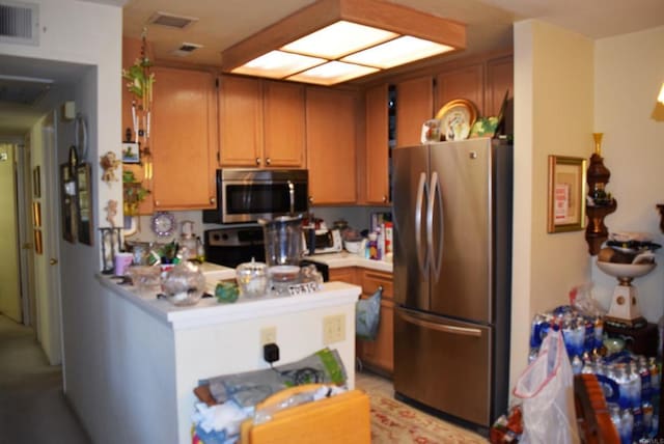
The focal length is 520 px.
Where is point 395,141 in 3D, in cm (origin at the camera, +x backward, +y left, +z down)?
(-423, -52, -65)

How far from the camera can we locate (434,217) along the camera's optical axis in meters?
3.21

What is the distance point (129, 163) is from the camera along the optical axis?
9.57 feet

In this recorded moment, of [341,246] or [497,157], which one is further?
[341,246]

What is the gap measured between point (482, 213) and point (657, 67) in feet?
4.51

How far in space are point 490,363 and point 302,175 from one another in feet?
6.63

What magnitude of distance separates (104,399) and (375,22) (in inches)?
92.6

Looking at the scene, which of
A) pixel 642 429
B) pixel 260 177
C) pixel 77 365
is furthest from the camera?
pixel 260 177

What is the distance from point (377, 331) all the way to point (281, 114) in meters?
1.84

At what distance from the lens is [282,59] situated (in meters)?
3.12

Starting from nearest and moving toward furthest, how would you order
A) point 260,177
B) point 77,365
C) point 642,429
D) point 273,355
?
1. point 273,355
2. point 642,429
3. point 77,365
4. point 260,177

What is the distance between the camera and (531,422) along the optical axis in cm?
258

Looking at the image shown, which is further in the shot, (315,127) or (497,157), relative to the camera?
(315,127)

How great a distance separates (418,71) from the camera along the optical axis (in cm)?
402

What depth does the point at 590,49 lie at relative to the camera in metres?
3.32

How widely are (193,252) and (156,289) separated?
174 cm

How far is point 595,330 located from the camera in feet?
9.79

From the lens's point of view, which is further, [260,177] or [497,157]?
[260,177]

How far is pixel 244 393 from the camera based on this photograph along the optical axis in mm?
1676

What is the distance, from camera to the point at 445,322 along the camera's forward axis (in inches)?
126

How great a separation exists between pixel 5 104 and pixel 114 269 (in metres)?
2.11

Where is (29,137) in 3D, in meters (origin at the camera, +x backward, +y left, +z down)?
(-5.41, 3.14, -0.88)

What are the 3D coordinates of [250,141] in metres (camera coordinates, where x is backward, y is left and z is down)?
(-3.94, 0.62, -0.61)
